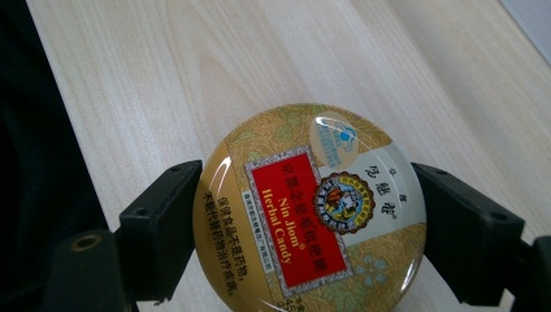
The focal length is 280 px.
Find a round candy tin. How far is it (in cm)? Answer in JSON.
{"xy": [311, 222], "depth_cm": 7.8}
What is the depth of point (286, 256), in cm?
7.7
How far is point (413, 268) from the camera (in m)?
0.077
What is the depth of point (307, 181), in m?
0.080
